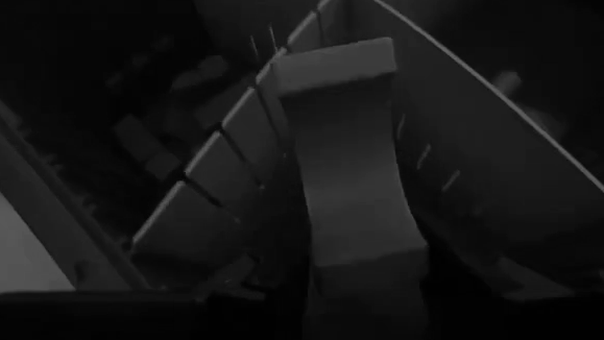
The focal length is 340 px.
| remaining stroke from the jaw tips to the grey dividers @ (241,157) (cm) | 10.5 |
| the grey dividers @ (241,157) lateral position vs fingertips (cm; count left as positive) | +6.4 |
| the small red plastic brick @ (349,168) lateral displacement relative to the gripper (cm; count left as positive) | +0.4 |
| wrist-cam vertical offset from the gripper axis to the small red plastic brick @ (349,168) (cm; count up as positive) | +2.1 |
